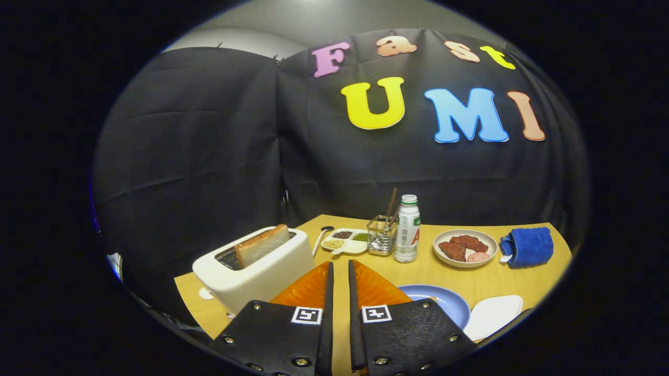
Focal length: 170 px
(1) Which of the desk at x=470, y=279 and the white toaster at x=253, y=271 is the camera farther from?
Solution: The more distant is the desk.
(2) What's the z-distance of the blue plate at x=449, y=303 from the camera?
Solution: It's 19.1 cm away.
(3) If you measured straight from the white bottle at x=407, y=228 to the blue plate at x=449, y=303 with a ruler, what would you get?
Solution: I'd say 22.3 cm.
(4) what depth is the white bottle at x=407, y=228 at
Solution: Estimated at 36.9 cm.
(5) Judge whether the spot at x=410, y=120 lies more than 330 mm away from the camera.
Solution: Yes
